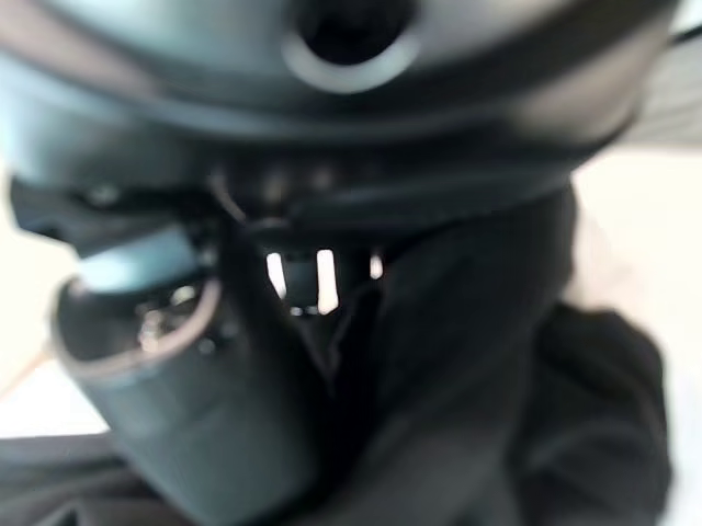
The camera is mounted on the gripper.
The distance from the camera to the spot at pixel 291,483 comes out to 90 millimetres.
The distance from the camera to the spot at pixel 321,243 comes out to 89 millimetres.
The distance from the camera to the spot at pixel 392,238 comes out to 91 millimetres.
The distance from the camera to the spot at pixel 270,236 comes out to 84 millimetres.
